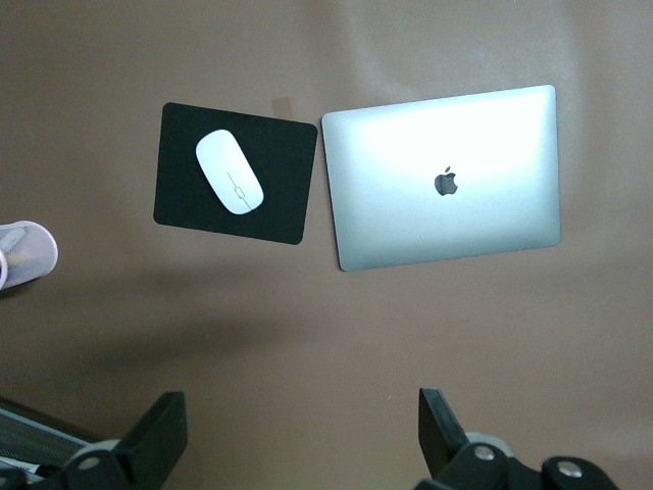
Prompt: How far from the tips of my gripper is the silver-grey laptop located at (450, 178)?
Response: 427 mm.

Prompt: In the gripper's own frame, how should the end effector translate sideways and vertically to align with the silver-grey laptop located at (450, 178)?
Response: Right 170 mm, up 125 mm.

